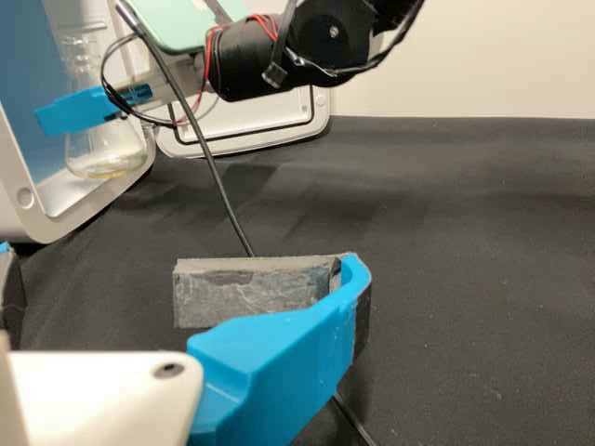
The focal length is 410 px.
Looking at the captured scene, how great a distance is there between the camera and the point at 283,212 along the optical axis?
44.0 cm

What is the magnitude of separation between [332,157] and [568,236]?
305 mm

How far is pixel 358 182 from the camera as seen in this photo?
1.618 ft

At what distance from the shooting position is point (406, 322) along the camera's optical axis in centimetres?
27.9

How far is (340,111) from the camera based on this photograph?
2.478 ft

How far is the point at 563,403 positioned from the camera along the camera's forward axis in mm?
218

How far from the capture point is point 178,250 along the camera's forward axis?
1.281 ft

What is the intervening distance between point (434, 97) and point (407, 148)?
16.2 cm

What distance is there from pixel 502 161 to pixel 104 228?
464 millimetres

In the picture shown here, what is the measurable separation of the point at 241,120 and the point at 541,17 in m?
0.447

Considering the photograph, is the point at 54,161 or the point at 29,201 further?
the point at 54,161

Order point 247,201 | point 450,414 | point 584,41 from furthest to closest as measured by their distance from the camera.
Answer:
point 584,41
point 247,201
point 450,414

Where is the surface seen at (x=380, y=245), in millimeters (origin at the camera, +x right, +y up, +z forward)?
(75, -19, 365)

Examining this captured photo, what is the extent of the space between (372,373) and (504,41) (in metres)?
0.578

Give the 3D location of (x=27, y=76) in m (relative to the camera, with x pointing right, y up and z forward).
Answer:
(-0.322, 0.178, 0.507)

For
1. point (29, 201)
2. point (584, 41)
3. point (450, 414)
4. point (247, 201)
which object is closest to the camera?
point (450, 414)

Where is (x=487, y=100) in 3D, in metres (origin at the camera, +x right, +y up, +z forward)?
(0.301, 0.194, 0.658)

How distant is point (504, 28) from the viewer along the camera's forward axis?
0.611 m

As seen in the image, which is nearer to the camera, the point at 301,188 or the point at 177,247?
the point at 177,247

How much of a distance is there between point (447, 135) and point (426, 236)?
0.298m

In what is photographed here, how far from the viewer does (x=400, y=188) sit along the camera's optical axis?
46.7 centimetres

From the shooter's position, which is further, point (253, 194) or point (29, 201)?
point (253, 194)

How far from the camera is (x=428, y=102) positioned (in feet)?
2.270
